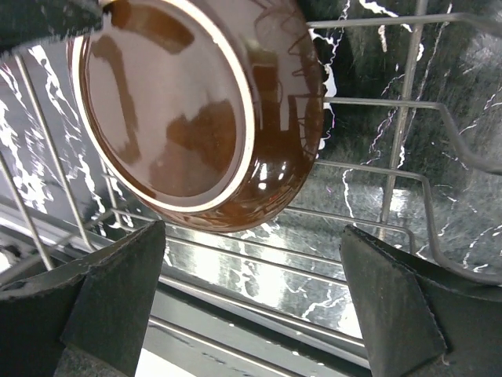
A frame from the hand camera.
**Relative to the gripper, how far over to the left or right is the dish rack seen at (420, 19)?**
0.072 m right.

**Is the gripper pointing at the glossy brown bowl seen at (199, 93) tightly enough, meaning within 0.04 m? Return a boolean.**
False

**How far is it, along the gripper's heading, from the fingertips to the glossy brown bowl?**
0.040 m.

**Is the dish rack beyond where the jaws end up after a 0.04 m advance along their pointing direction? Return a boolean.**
True

